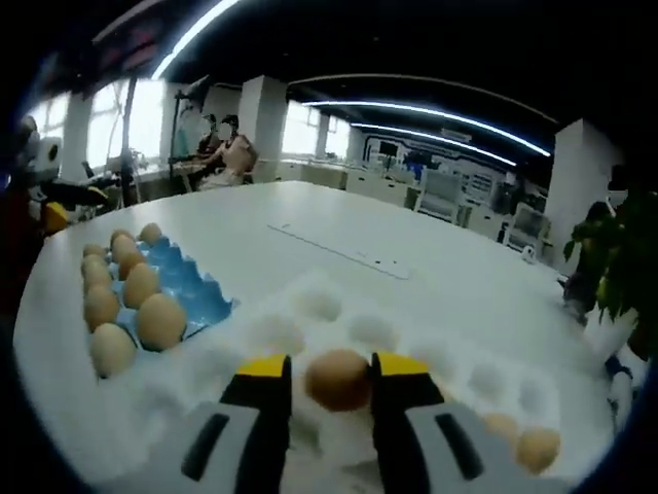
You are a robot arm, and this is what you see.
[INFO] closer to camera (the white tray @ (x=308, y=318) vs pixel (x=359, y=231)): The white tray @ (x=308, y=318)
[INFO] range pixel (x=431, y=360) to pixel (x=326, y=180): 341 cm
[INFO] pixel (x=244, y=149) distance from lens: 190 cm
